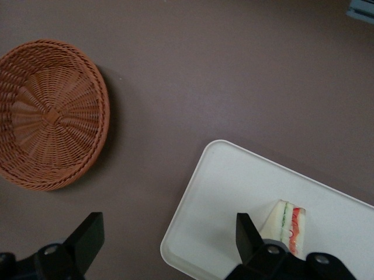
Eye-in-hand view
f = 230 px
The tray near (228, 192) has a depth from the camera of 0.431 metres.
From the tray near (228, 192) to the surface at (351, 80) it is 0.301 metres.
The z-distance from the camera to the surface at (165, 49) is 0.457 metres.
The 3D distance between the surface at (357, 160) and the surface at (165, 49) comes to 0.416 metres.
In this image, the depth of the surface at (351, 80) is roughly 0.404 metres.
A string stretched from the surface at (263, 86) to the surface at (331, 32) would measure 0.153 metres.
